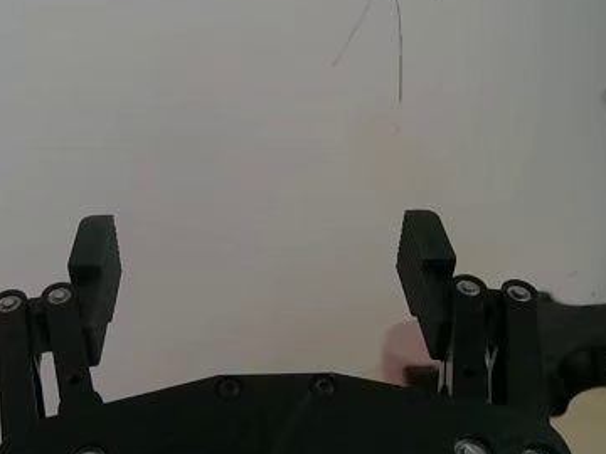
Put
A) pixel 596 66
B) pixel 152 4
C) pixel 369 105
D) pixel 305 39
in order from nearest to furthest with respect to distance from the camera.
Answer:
1. pixel 152 4
2. pixel 305 39
3. pixel 369 105
4. pixel 596 66

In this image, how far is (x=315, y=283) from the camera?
543mm

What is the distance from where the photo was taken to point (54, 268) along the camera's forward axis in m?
0.382

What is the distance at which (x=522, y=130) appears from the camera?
725 mm

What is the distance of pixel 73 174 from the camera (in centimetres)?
38.0

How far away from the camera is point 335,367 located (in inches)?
22.55

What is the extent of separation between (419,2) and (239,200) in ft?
0.835

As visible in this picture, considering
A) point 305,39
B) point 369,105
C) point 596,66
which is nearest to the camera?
point 305,39

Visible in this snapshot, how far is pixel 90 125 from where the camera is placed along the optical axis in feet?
1.255

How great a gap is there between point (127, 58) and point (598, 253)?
2.329ft

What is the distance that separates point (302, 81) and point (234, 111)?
0.224 feet

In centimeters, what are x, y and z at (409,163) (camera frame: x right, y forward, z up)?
(9.4, 60.0, 5.7)

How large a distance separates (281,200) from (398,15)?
19.7cm

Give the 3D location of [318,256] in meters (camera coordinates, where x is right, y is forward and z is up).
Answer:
(0.012, 0.540, -0.023)

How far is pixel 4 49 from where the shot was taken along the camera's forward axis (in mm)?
339

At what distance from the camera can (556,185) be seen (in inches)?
31.26

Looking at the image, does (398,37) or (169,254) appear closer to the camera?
(169,254)

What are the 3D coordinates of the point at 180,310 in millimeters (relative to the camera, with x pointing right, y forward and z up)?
(-83, 453, -56)

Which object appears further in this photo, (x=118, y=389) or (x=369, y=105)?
(x=369, y=105)

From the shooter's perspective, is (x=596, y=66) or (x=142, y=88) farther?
(x=596, y=66)

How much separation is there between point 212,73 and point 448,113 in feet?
0.901

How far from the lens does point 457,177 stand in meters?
0.652

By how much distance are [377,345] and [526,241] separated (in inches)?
9.82
